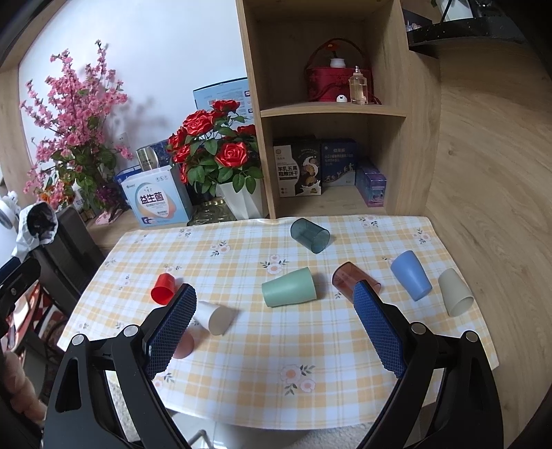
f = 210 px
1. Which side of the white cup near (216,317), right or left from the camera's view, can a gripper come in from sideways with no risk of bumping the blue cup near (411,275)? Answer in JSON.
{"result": "left"}
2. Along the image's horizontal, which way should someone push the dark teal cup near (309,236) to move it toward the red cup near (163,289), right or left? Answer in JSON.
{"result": "left"}
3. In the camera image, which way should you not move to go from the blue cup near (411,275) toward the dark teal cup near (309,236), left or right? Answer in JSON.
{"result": "right"}
